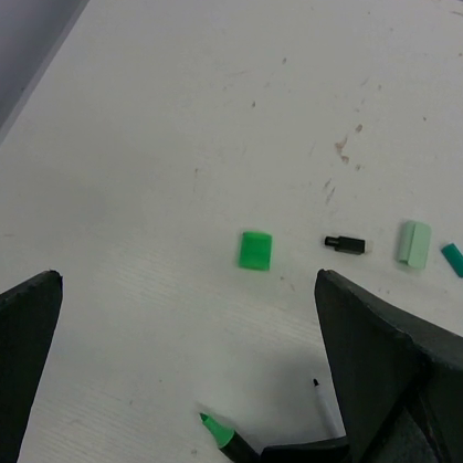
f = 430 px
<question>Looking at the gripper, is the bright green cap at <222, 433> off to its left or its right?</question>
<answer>right</answer>
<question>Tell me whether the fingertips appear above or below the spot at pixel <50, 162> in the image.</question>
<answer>below</answer>
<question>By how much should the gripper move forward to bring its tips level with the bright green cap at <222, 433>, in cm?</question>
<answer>approximately 1.0 cm</answer>
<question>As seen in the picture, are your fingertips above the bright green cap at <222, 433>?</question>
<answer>yes</answer>
